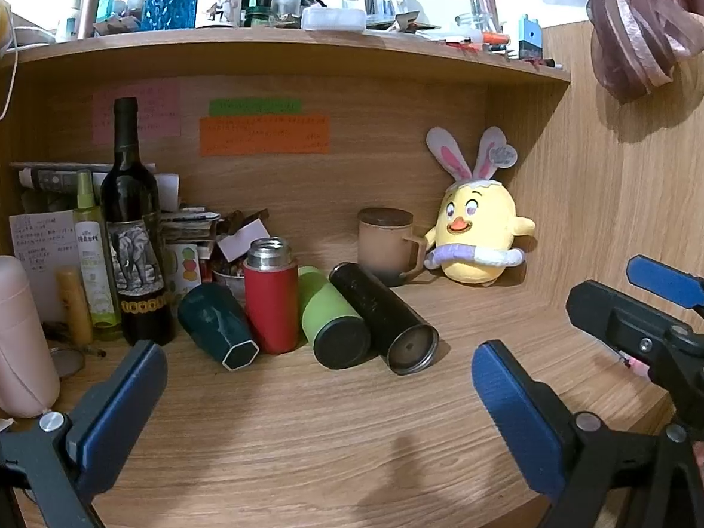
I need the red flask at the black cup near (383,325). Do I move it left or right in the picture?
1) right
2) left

1

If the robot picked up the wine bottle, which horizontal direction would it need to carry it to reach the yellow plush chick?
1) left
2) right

2

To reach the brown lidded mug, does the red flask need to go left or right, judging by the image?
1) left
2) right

2

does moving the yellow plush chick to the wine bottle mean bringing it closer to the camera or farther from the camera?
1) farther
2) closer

2

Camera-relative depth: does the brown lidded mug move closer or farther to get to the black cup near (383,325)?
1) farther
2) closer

2

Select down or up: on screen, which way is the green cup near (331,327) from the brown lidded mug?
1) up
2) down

2

